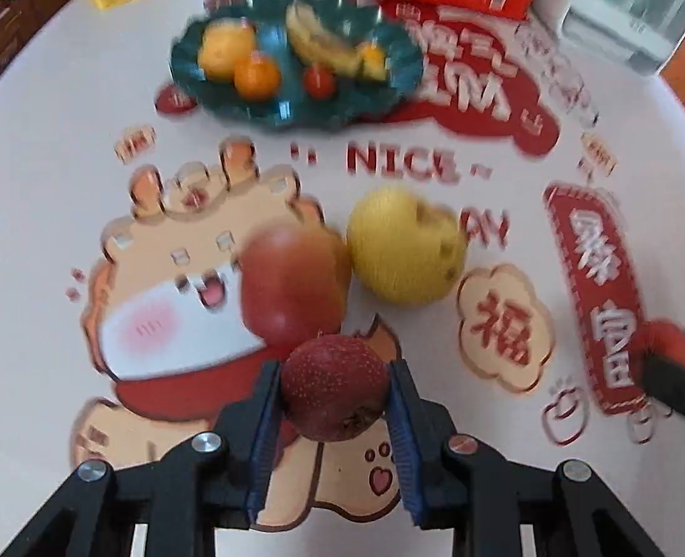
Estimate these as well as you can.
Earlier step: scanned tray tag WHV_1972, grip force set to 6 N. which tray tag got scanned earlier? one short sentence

The scanned tray tag was WHV_1972.

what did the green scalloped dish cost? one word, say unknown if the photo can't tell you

Unknown

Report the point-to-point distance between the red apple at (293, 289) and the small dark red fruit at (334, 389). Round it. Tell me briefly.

Close to 8 centimetres.

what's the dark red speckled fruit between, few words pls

the two black gripper fingers

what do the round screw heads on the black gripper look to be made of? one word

Metal

